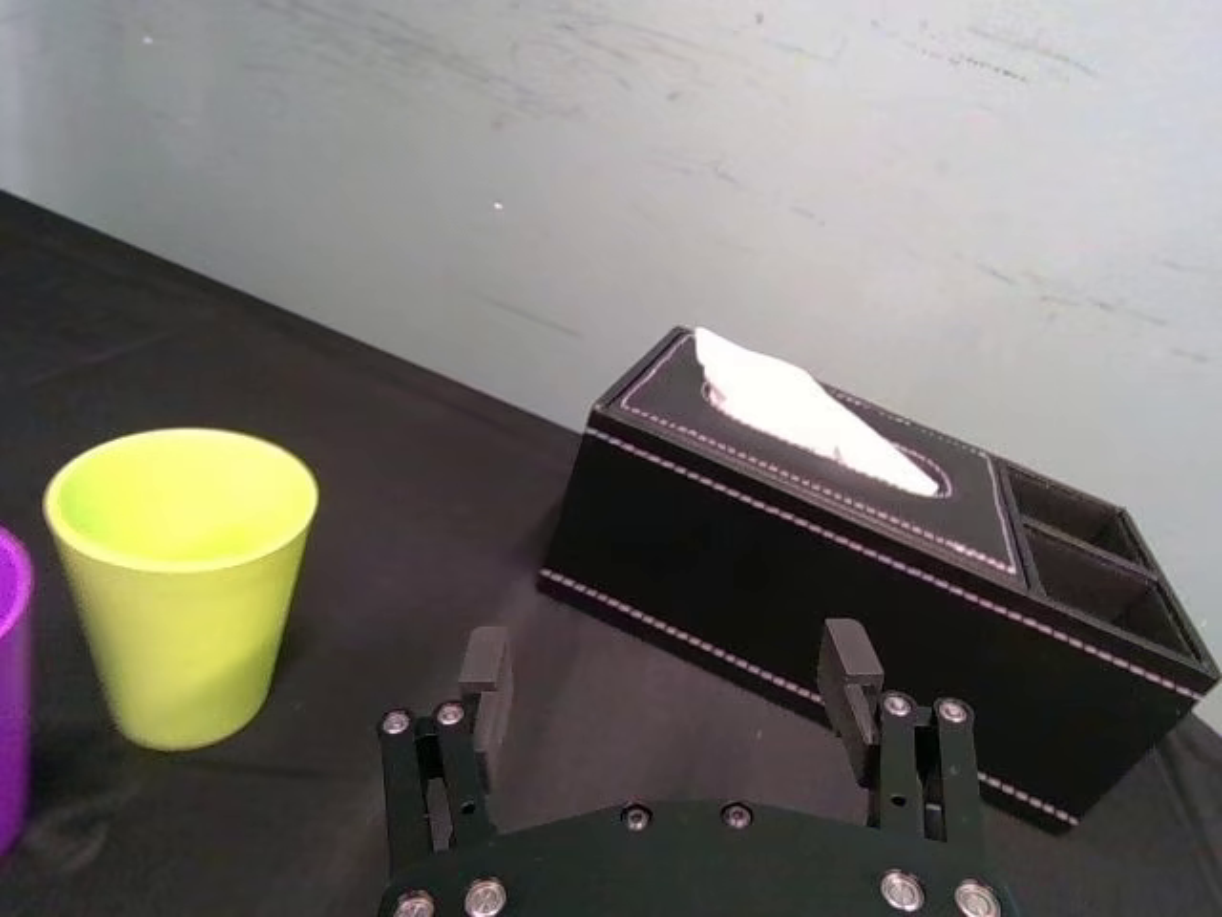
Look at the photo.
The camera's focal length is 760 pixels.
* **distance the black tissue box at (879, 554) to the yellow-green cup at (182, 575):** 0.220 m
* **the yellow-green cup estimated length:** 0.093 m
* **which nearer the black tissue box vs the yellow-green cup:** the yellow-green cup
